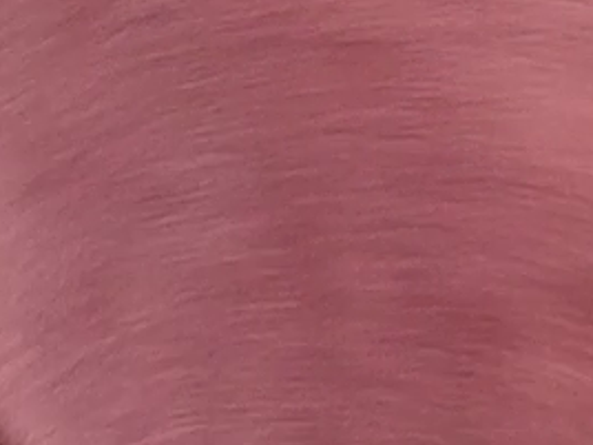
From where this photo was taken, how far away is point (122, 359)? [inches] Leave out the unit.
3.8
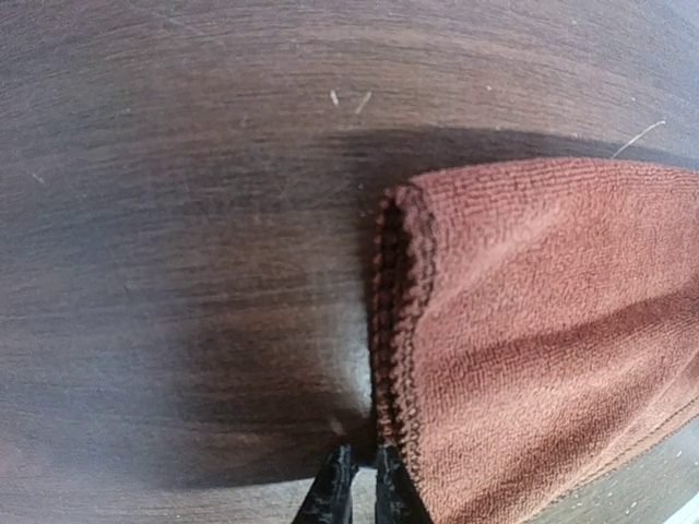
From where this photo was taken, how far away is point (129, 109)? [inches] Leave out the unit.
2.4
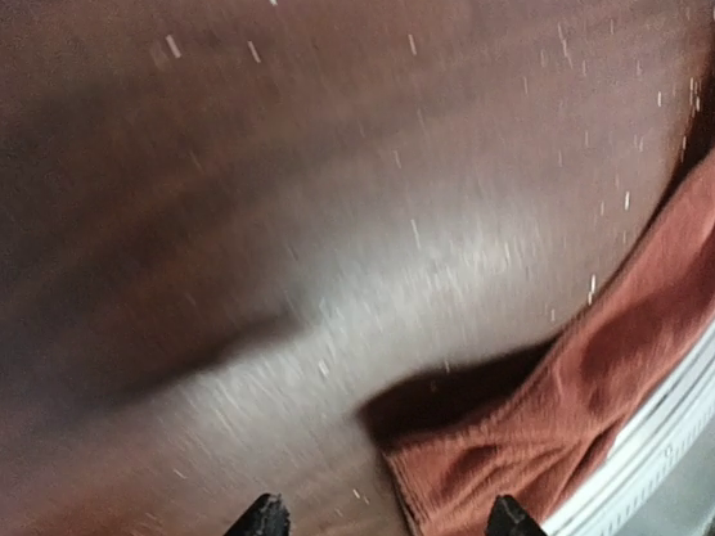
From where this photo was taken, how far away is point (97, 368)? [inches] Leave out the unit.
4.6
